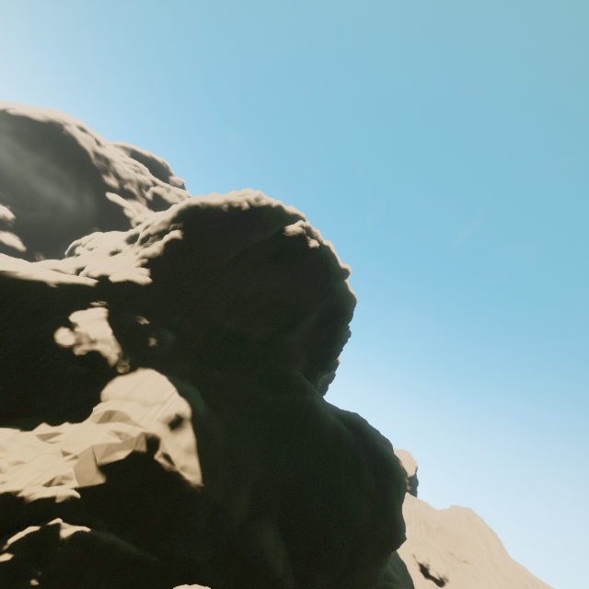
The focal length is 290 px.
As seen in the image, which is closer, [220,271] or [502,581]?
[220,271]

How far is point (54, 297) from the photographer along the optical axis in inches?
910

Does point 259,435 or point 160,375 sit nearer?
point 160,375

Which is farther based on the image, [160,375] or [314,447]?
[314,447]

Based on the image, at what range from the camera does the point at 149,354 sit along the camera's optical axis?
89.1 feet

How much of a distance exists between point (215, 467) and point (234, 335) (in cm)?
1448

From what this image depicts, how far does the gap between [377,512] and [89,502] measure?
27.7m

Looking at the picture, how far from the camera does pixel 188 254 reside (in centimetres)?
3077

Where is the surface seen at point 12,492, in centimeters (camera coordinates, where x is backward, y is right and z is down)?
(-1516, -1452, 1021)

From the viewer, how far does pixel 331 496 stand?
30.5 metres

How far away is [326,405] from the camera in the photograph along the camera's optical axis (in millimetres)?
40781

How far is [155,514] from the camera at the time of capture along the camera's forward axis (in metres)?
19.9

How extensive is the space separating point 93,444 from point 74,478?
1.85 m

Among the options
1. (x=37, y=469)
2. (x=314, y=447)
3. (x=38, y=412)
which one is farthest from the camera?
(x=314, y=447)

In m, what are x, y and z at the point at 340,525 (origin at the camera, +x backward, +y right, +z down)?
(-28.61, 4.43, 22.40)

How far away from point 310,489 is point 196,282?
25.3m

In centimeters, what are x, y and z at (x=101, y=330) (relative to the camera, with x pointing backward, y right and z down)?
(-2298, -1505, 284)

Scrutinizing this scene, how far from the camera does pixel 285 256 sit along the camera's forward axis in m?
32.9

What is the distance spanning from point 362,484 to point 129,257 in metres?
35.3

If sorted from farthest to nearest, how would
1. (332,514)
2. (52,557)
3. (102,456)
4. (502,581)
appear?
(502,581), (332,514), (102,456), (52,557)

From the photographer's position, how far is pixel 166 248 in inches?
1207

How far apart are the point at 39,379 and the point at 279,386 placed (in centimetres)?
2369

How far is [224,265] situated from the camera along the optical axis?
3312 cm
